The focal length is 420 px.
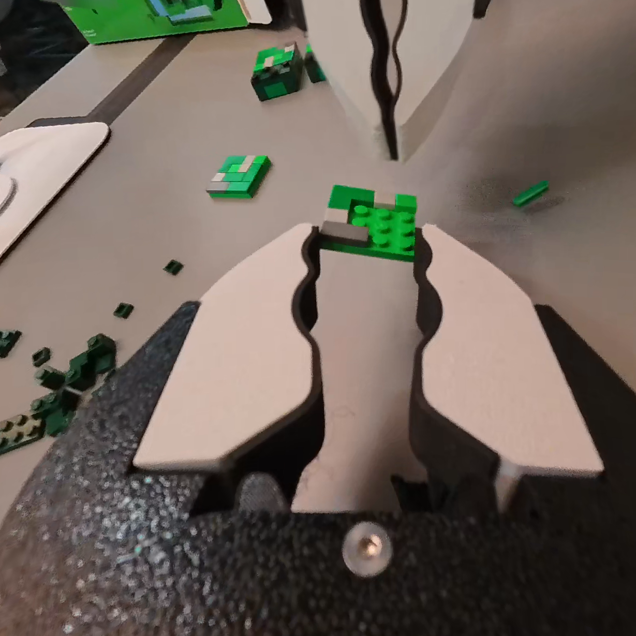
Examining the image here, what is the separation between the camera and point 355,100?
142 millimetres

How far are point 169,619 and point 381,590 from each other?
0.074ft

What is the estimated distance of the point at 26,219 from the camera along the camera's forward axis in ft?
1.088

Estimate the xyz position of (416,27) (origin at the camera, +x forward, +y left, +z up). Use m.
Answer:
(0.120, -0.032, 0.095)

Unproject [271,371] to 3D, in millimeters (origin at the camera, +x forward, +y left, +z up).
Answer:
(81, 8, -9)

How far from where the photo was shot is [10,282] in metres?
0.301

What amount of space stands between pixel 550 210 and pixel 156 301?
0.682 feet

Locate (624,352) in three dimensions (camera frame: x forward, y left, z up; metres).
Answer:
(0.140, -0.110, -0.012)

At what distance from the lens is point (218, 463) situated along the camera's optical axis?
0.224 feet

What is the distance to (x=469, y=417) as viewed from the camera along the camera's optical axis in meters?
0.070

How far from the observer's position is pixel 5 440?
0.739 feet

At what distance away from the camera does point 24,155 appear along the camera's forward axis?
0.395 meters

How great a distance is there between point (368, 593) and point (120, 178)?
13.51 inches

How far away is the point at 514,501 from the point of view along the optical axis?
0.217 feet

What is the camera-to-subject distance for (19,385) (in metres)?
0.246
